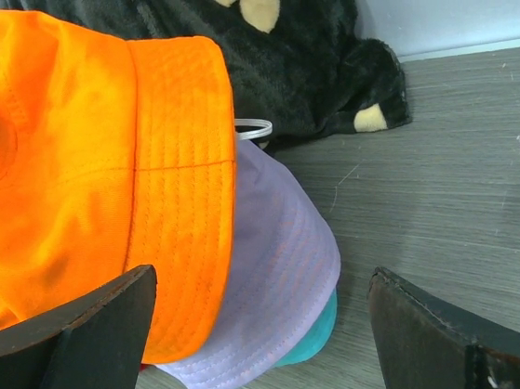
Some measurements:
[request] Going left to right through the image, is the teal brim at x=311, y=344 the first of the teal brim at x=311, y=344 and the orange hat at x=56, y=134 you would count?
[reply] no
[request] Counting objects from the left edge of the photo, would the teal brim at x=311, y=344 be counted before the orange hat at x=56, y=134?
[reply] no
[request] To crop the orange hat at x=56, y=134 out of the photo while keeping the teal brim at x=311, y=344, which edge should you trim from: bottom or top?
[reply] top
